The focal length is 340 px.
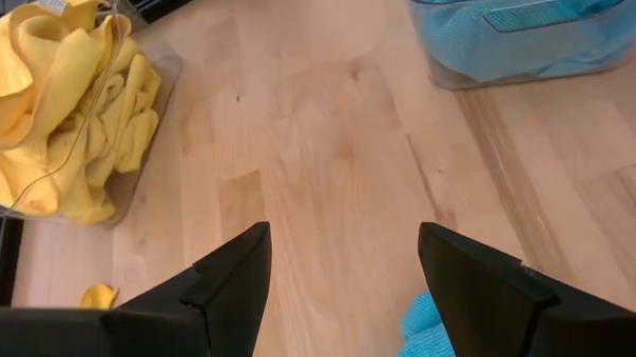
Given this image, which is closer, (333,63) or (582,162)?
(582,162)

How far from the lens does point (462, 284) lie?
81 mm

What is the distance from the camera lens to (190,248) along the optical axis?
0.331 m

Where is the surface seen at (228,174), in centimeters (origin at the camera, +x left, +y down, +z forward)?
(9.1, -0.4, 34.4)

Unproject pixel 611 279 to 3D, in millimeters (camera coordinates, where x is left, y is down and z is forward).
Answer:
(-181, 63, 209)

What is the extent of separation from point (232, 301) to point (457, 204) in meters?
0.223

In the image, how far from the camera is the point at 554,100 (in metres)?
0.256

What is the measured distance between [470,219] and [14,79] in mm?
402

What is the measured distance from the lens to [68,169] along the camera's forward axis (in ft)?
0.988

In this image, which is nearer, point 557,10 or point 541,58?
point 557,10

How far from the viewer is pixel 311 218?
29.5 centimetres

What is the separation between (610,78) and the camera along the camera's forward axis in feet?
0.810

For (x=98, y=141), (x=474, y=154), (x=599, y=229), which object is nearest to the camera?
(x=599, y=229)

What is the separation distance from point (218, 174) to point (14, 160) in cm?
17.9

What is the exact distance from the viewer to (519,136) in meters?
0.256

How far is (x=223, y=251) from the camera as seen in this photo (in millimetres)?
82

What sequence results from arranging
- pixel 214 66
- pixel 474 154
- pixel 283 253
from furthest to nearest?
1. pixel 214 66
2. pixel 283 253
3. pixel 474 154

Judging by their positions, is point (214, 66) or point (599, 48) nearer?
point (599, 48)

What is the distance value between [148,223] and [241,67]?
0.199 m

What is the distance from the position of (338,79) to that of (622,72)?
0.219 meters

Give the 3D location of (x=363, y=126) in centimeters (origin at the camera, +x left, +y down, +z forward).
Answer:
(-4.0, -4.6, 30.6)

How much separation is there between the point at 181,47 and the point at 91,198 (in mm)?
218

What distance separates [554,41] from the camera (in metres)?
0.212
